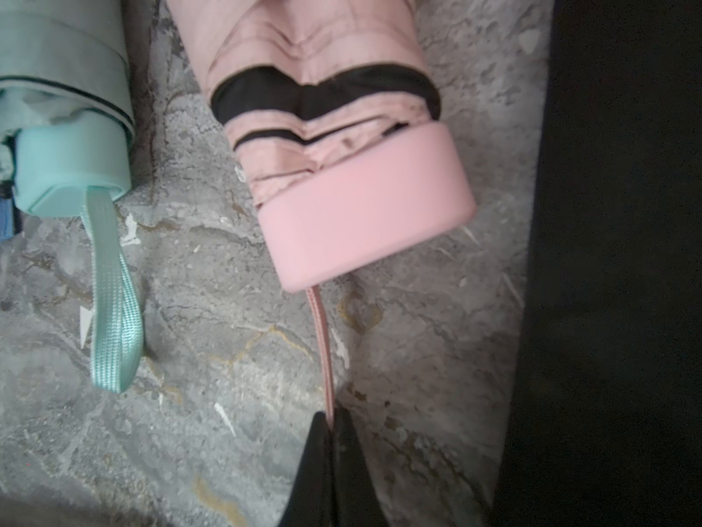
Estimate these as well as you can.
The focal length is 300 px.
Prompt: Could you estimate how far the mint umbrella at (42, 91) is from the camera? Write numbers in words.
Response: Nine centimetres.

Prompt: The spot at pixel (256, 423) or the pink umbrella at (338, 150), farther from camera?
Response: The spot at pixel (256, 423).

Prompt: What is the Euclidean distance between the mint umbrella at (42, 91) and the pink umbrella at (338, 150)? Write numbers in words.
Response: Ten centimetres.

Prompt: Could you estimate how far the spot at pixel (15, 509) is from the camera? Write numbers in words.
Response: Fifteen centimetres.

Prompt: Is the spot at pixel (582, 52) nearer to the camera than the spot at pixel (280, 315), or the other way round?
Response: The spot at pixel (582, 52).

